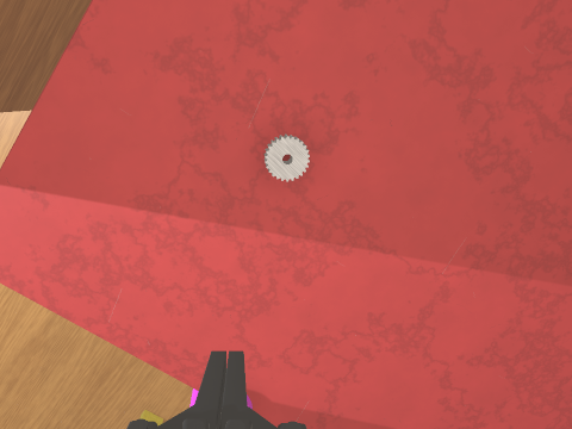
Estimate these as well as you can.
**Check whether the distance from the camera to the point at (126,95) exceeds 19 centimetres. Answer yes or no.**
Yes

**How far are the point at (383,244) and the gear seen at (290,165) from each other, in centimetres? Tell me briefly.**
roughly 16.1 centimetres

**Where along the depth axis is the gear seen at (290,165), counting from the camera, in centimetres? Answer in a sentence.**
The gear seen at (290,165) sits about 39.4 centimetres away.

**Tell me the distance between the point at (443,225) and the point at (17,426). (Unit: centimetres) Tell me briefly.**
Close to 188.5 centimetres.

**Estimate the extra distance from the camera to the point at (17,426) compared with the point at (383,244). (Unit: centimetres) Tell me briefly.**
by 99.5 centimetres

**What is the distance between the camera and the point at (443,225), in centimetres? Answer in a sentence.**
Its depth is about 46.0 centimetres.

